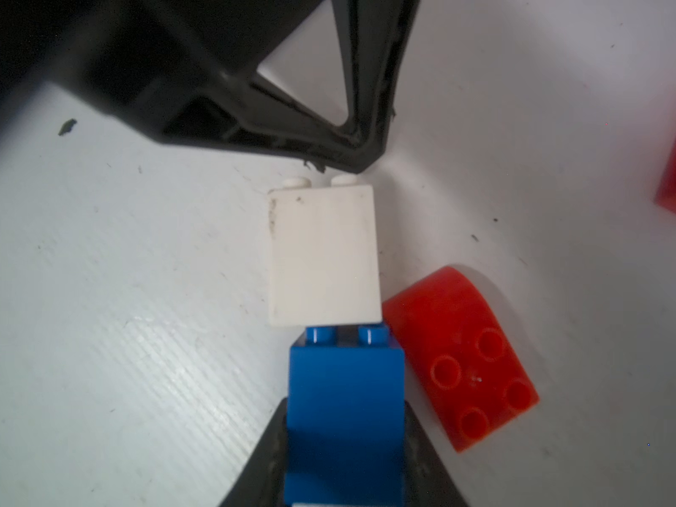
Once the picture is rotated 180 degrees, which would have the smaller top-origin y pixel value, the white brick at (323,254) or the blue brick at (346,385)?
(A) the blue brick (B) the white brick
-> (A)
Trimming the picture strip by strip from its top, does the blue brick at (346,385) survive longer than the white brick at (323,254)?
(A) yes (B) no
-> (A)
